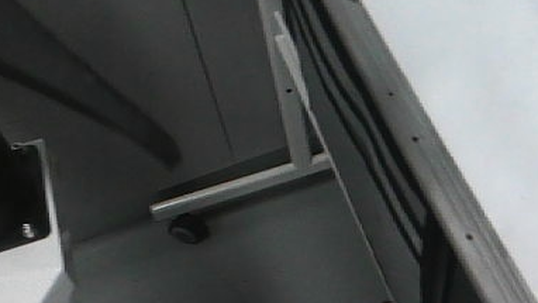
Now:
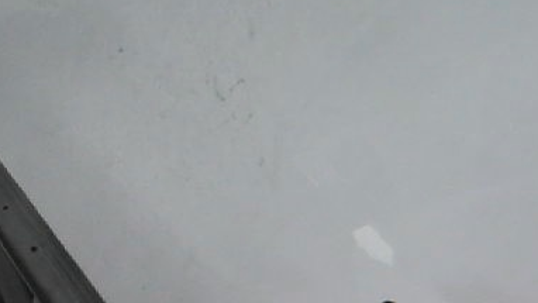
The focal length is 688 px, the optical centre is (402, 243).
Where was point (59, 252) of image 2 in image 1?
[440, 146]
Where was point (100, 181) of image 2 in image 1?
[492, 82]
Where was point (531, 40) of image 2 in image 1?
out of view
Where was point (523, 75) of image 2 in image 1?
out of view
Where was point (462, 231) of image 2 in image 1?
out of view
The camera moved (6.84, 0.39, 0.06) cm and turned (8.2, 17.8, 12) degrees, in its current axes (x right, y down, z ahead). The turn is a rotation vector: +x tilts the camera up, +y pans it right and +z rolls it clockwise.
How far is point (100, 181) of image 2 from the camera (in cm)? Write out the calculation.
In image 1: (492, 82)
Lens distortion: small
Corrected for the turn = (492, 82) rotated by (-8.2, -17.8, -12) degrees = (253, 189)
Parallax in x = 253 − 100 = 153 px
Pixels from centre = 253 − 402 = -149 px
Depth = (focal length × move right − pixels from centre × move ahead) / parallax = (688 × 6.84 − (-149) × 0.06) / 153 = (4705.92 − (-8.94)) / 153 = 4714.86 / 153 = 30.8 cm
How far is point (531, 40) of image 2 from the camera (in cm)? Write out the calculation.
In image 1: out of view, so can't triangulate
Estimated depth ≈ 23.1 cm
